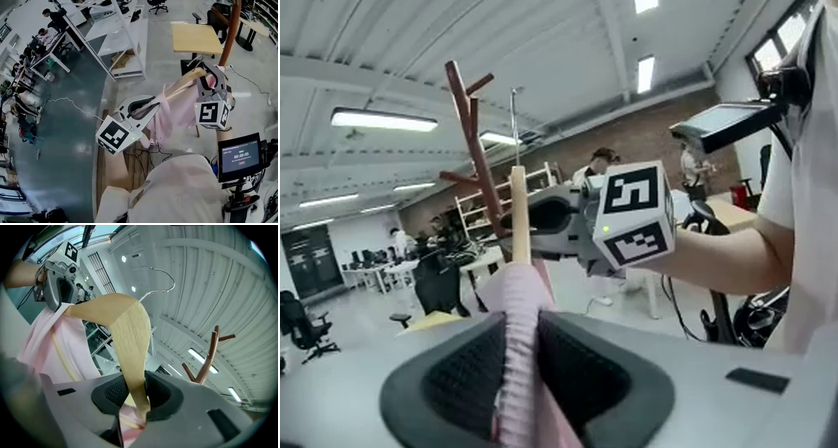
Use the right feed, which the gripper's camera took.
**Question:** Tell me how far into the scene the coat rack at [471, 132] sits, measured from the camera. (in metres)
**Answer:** about 0.484m

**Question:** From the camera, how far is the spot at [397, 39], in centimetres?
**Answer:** about 121.7cm

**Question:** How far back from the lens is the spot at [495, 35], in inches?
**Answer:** about 69.0in

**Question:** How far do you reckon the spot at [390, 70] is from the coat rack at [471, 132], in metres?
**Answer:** about 2.237m

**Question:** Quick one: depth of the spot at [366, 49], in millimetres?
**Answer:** about 1118mm

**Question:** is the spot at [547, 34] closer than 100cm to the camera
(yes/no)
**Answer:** no

